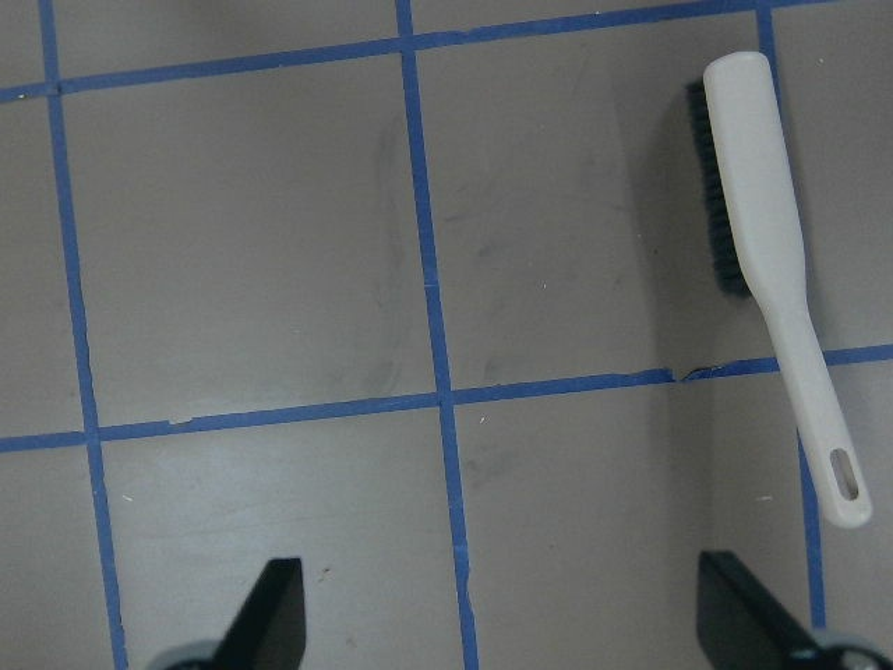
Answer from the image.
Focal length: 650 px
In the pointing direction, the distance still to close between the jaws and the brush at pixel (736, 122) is 0.233 meters.
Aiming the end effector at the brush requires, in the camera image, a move up.
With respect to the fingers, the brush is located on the right.
